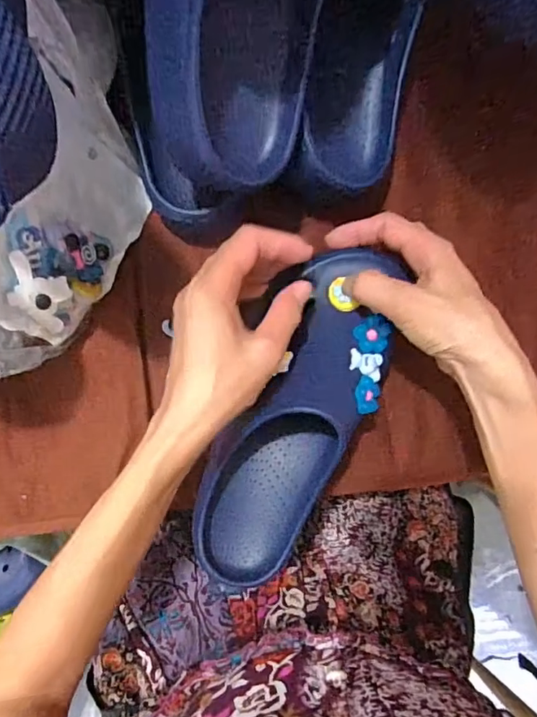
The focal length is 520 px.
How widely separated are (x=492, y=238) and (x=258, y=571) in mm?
323

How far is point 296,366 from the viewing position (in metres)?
0.356

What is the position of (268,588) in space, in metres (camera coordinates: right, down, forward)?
(0.000, 0.208, 0.435)

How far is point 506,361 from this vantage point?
321mm

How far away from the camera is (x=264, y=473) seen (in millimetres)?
392

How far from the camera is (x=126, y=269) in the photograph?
423 millimetres

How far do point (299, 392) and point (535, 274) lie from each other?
0.235 meters

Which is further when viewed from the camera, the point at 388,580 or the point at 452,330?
the point at 388,580

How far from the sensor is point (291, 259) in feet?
1.106

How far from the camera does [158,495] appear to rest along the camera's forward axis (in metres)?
0.299

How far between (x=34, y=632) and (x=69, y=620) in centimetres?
2.5

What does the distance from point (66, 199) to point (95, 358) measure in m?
0.114

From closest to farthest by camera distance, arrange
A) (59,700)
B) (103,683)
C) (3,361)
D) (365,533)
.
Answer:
1. (59,700)
2. (3,361)
3. (103,683)
4. (365,533)

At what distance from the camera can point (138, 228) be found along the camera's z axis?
0.419m

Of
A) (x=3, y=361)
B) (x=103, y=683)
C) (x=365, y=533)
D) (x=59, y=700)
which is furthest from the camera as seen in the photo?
(x=365, y=533)

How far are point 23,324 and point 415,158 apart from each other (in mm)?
319

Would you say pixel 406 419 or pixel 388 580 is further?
pixel 388 580

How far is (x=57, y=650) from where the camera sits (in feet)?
0.915

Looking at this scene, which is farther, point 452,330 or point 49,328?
point 49,328

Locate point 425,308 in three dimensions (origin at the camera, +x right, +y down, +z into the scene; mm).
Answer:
(96, -26, 334)

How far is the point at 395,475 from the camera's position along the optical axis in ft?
1.400

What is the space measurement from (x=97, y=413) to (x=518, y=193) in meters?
0.375

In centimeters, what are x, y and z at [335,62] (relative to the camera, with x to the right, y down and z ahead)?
(4.5, -19.7, 40.9)
